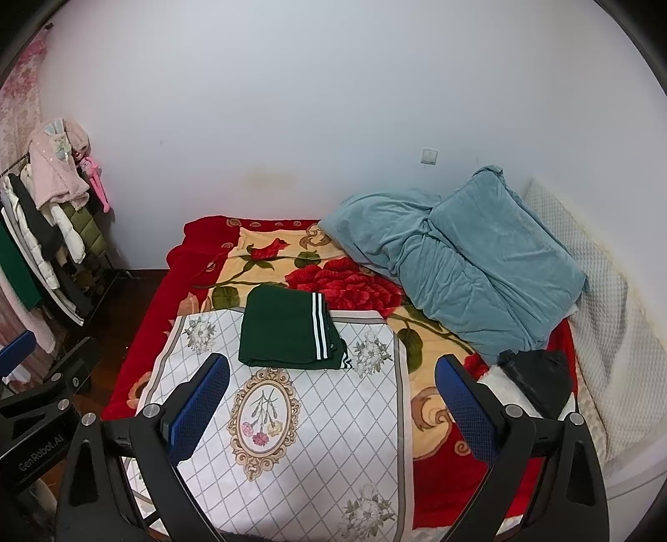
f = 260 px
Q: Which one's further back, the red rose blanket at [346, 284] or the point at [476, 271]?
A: the red rose blanket at [346, 284]
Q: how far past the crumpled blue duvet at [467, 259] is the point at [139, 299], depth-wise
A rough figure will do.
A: ~64 cm
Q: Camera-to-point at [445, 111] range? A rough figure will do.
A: ~95 cm
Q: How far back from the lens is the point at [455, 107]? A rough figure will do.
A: ~93 cm
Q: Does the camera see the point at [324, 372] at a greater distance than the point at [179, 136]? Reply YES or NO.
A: NO
